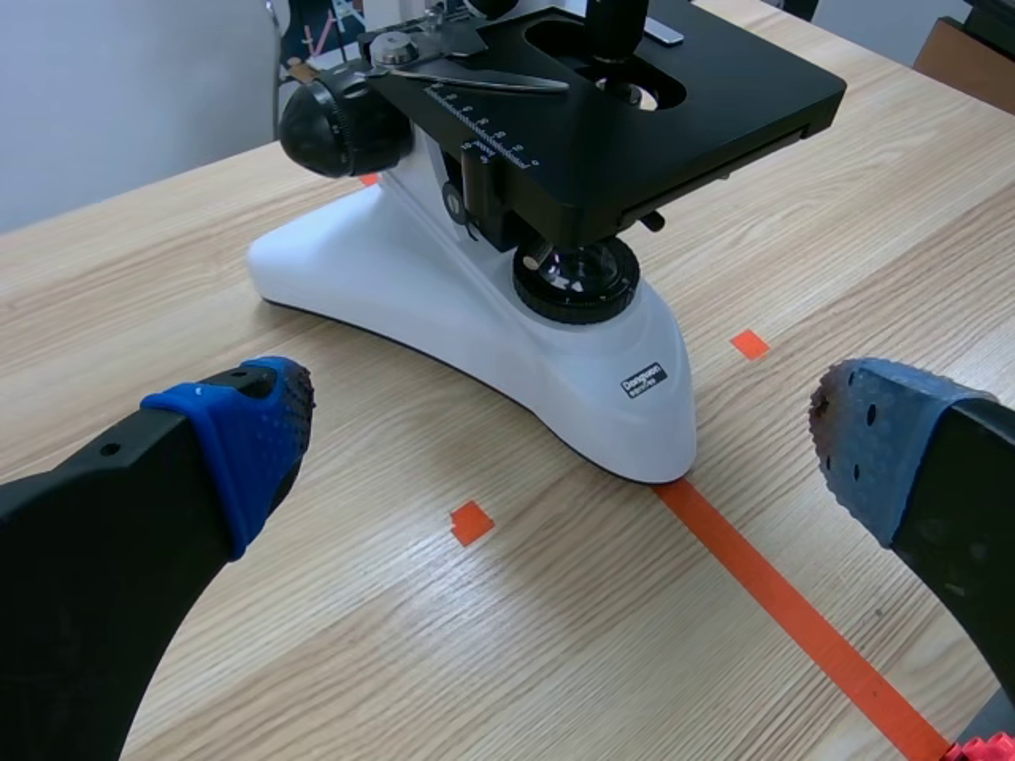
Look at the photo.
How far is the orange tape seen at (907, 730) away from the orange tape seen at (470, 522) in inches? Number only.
8.6

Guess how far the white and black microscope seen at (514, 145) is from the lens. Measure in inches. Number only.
8.4

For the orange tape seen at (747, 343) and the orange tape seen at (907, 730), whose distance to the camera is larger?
orange tape seen at (747, 343)

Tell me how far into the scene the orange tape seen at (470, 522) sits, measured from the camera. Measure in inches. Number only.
12.9

